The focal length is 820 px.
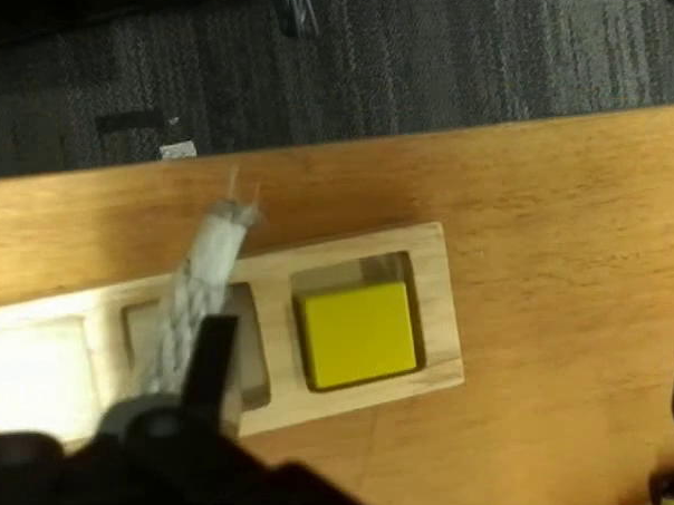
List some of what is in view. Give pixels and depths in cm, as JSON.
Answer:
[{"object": "block", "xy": [358, 334], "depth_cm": 24.9}, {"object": "board", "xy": [443, 312], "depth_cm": 26.0}]

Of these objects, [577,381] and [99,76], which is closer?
[577,381]

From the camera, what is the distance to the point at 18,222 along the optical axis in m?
0.240

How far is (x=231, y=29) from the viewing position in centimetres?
112.6

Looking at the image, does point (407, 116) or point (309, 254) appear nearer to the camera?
point (309, 254)

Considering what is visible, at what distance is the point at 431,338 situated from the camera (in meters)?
0.259

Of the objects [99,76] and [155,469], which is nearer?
[155,469]

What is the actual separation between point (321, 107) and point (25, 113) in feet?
1.325

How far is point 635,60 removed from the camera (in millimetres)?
1276

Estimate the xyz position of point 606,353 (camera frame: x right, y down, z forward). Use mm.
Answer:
(94, 35, 290)

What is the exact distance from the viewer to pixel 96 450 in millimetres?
116

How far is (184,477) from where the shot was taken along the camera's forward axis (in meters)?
0.103

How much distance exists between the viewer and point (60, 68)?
1.077 metres

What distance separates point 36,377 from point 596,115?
20.0 cm

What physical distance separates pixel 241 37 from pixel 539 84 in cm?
45.4

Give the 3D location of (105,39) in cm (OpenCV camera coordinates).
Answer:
(-31.2, -28.7, 108.7)

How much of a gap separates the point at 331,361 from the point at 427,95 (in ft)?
3.273

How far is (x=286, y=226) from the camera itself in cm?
25.9
